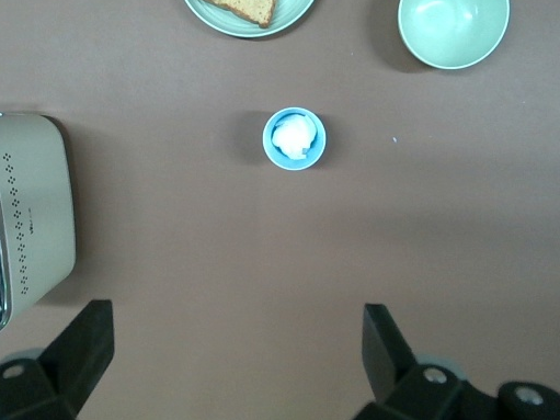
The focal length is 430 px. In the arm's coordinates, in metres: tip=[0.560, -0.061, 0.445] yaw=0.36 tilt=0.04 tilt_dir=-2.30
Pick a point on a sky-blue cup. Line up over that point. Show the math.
Sky-blue cup: pixel (275, 155)
Going straight down, the gripper lands at: (270, 175)
Offset right in the image ≈ 0.008 m
Offset up in the image ≈ 0.033 m
Image right, in the arm's axes = (cos(yaw), sin(yaw)) = (cos(0.36), sin(0.36)) = (0.936, 0.352)
Image up, in the arm's axes = (-sin(yaw), cos(yaw)) = (-0.352, 0.936)
Move = offset right × image right + offset up × image up = 0.008 × (0.936, 0.352) + 0.033 × (-0.352, 0.936) = (-0.004, 0.034) m
Target = tip + move = (0.560, -0.061) + (-0.004, 0.034) = (0.556, -0.027) m
Length of the move = √((-0.004)² + 0.034²) = 0.034 m
Lined up before the move (within 0.02 m)? 0.034 ≥ 0.02, so no
